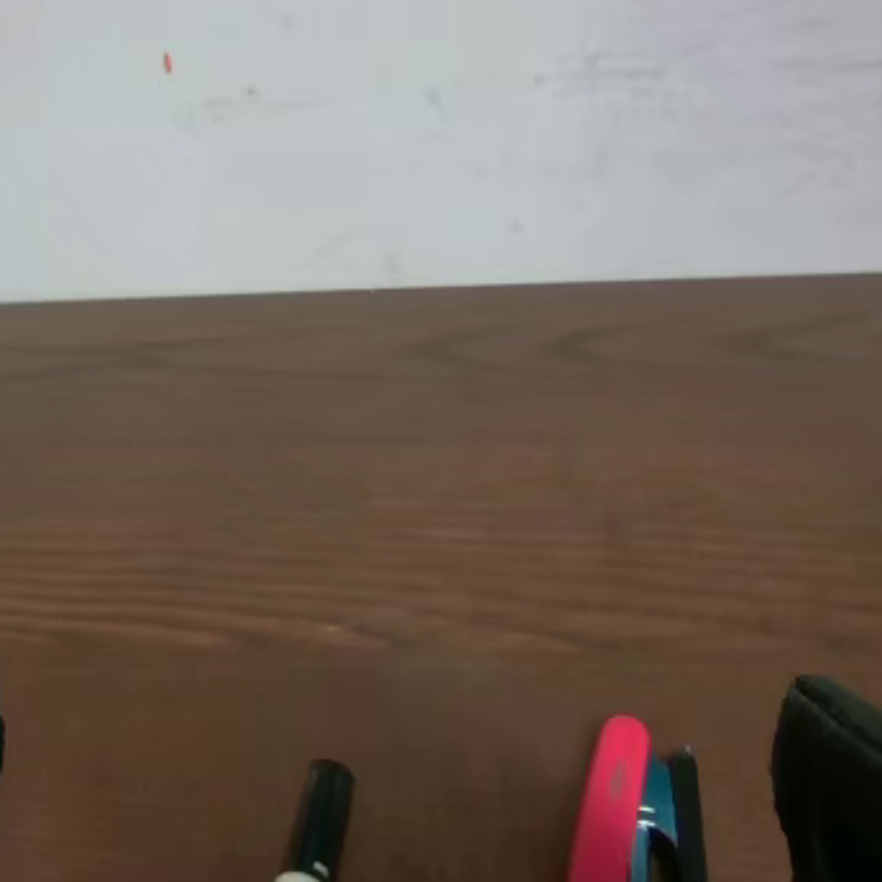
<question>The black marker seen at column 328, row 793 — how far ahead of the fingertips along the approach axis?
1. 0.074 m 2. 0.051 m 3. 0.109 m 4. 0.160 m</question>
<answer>3</answer>
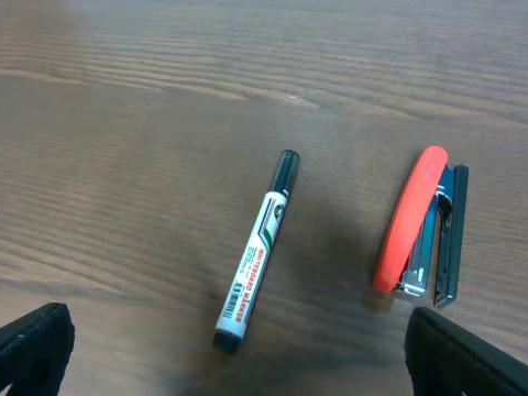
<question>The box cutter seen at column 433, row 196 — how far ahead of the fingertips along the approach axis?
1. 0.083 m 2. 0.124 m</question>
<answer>2</answer>
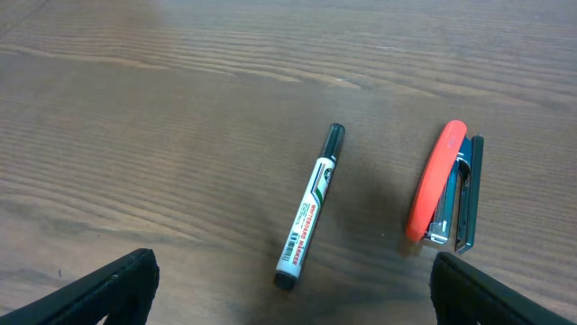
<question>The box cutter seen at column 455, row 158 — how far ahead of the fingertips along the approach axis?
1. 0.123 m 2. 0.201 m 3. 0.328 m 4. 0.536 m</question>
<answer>1</answer>
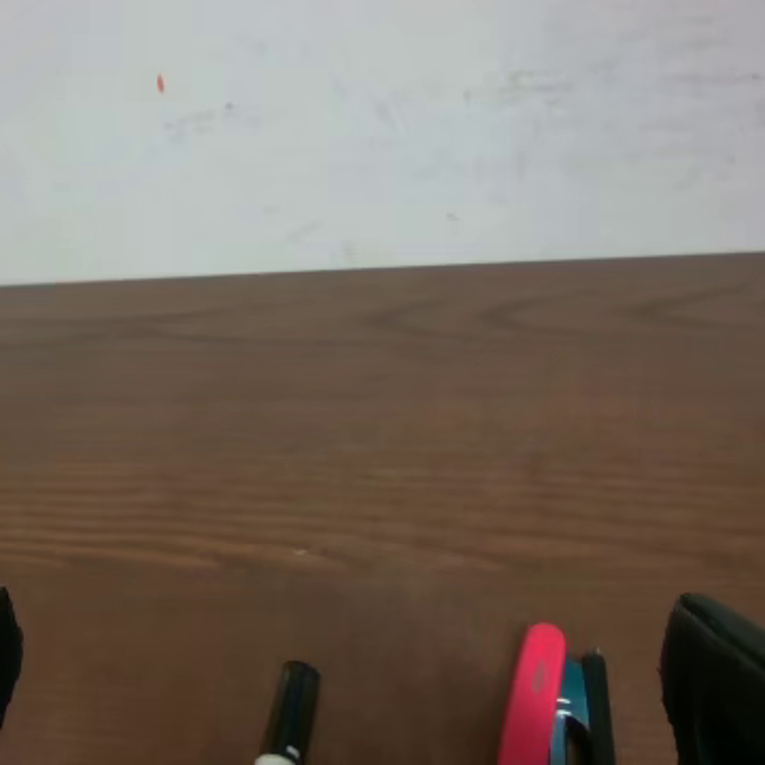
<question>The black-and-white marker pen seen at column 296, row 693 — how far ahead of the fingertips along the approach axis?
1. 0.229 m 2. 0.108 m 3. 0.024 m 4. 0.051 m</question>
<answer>2</answer>
